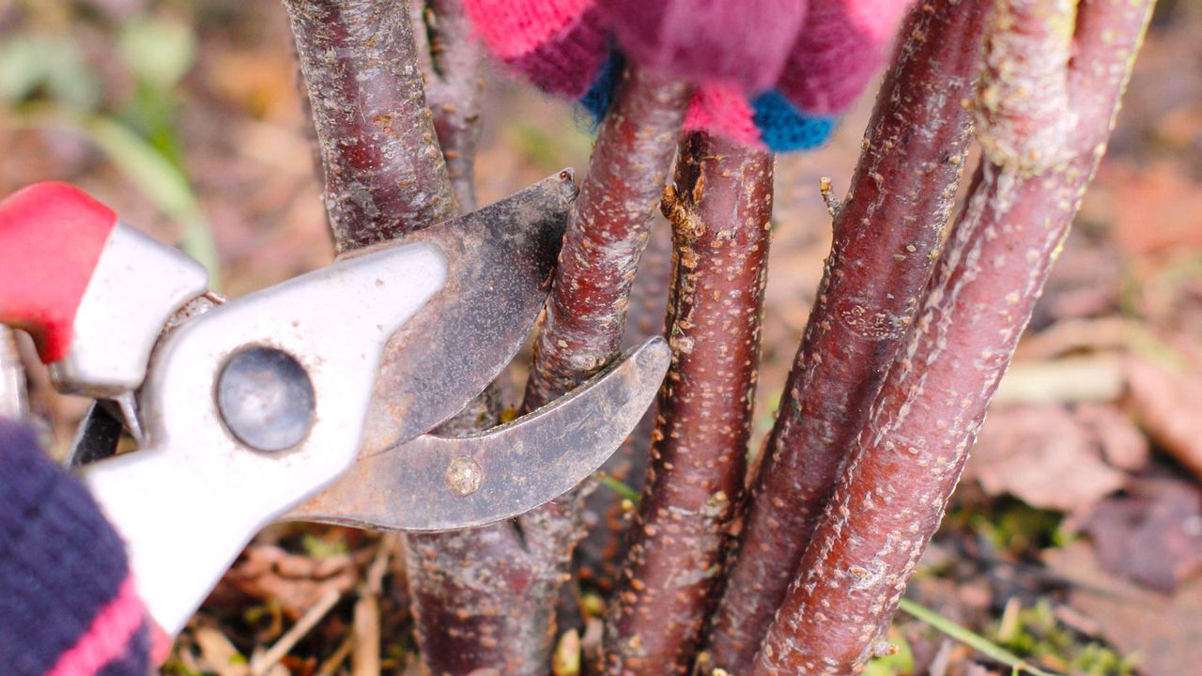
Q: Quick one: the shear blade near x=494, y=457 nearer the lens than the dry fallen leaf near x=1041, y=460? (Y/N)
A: Y.
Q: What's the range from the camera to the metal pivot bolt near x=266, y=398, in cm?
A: 16.3 cm or so.
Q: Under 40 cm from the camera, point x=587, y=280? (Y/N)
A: Y.
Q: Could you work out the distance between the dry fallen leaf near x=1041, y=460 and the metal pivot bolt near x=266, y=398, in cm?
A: Close to 17.7 cm.
